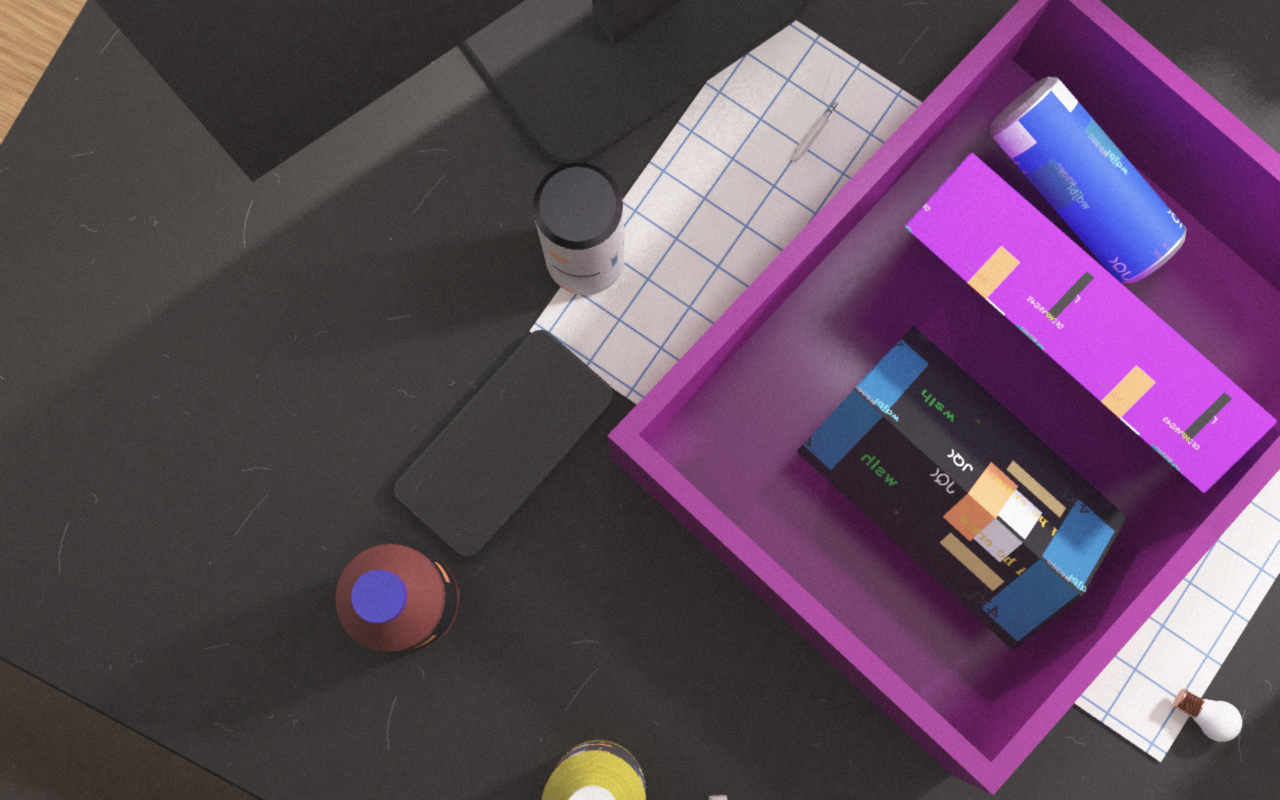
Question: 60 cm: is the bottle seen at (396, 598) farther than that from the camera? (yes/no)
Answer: yes

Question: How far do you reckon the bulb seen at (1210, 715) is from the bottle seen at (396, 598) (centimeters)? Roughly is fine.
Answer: Around 51 cm.

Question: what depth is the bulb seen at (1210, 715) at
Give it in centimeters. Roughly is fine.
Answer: 98 cm, roughly.

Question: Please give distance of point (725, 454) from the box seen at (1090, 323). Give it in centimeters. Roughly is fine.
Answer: roughly 26 cm

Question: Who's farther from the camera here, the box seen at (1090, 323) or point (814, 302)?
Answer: Point (814, 302) is farther.

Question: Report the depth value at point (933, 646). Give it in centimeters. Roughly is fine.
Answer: Somewhere near 101 cm.

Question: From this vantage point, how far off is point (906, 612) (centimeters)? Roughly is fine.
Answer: It's about 101 cm away.

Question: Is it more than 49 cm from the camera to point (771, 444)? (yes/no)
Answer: yes

